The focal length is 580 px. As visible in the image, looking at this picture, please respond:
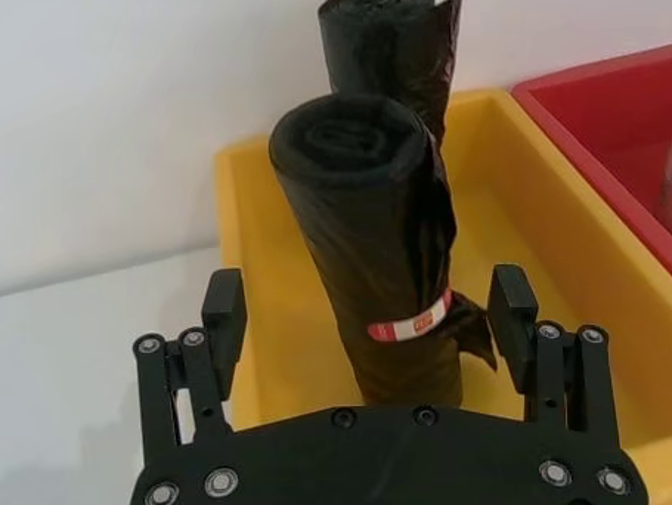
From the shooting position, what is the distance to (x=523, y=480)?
106 millimetres

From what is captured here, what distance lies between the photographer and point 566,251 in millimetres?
313

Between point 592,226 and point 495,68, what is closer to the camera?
point 592,226

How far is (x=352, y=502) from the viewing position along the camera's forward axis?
10.5 cm

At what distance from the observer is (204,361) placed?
0.15 metres

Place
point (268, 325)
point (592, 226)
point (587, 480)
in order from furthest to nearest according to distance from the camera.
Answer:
point (268, 325)
point (592, 226)
point (587, 480)

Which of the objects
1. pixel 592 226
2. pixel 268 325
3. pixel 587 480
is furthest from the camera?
pixel 268 325

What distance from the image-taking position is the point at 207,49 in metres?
0.31

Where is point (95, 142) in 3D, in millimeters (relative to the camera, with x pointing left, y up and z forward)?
(135, 62, 328)

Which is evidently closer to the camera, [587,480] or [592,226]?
[587,480]

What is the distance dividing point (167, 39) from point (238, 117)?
6.0cm

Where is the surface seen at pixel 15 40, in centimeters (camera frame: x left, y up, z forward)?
(15.3, 10.2, 27.8)

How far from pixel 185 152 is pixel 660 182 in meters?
0.32

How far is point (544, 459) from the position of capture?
110 mm

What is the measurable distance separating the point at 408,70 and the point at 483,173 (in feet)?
0.57

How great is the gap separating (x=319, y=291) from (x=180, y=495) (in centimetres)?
25.0

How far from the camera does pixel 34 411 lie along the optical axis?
32.4cm

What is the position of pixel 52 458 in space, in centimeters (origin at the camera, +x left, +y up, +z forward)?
(14.3, -10.4, 30.2)

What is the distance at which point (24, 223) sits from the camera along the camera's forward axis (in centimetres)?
35.3

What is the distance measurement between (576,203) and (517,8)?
131 mm

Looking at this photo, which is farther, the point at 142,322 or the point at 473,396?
the point at 142,322

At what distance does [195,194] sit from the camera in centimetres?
37.1

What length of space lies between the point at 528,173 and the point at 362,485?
0.879 feet
